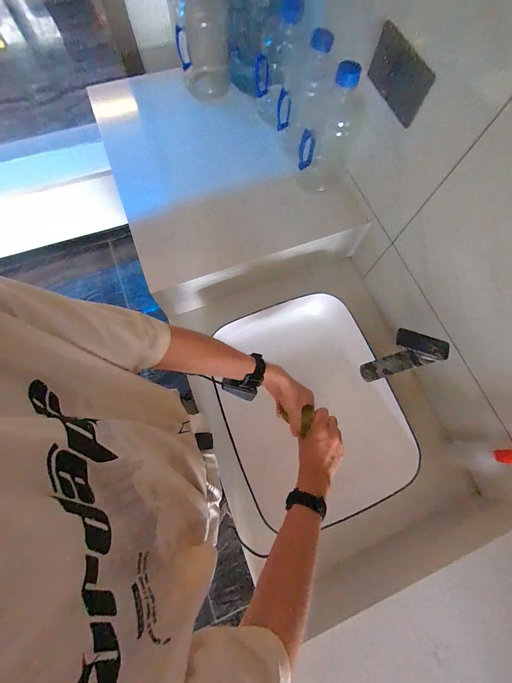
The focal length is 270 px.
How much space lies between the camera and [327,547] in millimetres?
726

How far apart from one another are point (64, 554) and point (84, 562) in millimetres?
22

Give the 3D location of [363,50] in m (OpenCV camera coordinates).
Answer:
(0.230, -0.624, 0.581)

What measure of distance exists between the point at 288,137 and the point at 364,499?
983 millimetres

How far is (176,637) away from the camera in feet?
0.843

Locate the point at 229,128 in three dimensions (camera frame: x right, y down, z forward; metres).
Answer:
(-0.085, -0.688, 0.876)

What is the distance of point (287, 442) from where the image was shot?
2.274ft

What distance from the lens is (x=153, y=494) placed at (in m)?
0.321

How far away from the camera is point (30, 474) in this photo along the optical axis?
193 mm

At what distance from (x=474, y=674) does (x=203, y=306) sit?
0.984 meters

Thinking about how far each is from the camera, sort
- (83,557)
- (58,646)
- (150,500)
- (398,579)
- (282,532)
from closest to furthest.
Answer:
(58,646) → (83,557) → (150,500) → (282,532) → (398,579)

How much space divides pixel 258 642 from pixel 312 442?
0.278 m

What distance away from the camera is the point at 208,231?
2.695 feet

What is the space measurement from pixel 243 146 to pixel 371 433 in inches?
37.47

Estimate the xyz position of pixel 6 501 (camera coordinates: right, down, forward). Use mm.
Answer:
(-159, 102, 172)

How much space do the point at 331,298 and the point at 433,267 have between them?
0.912 ft

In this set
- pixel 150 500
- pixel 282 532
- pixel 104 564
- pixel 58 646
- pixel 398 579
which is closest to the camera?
pixel 58 646

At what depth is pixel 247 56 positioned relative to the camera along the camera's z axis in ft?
2.709

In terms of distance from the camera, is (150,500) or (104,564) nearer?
(104,564)

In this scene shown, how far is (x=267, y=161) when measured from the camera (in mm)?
884

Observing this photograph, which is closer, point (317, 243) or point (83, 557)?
point (83, 557)

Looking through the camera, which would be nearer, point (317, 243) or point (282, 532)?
point (282, 532)

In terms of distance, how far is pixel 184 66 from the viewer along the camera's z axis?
821 mm
